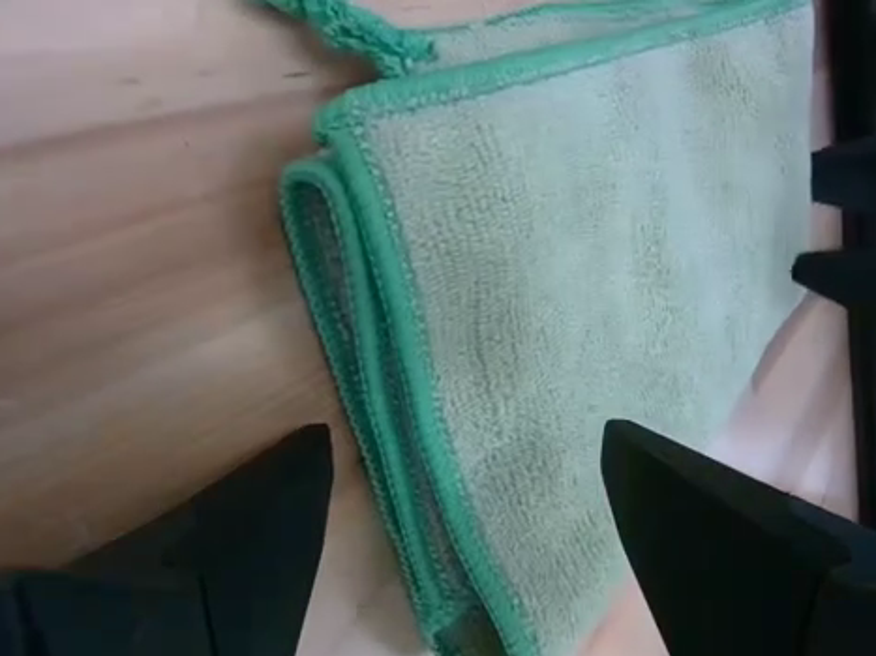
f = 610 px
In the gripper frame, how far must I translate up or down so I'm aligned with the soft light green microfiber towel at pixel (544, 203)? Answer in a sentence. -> The up/down offset of the soft light green microfiber towel at pixel (544, 203) from the tool axis, in the gripper's frame, is 0.040 m up.
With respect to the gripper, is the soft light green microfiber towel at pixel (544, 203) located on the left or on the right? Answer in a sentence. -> With the gripper as reference, the soft light green microfiber towel at pixel (544, 203) sits to the right.
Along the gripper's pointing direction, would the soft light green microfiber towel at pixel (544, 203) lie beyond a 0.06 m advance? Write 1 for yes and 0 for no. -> 0
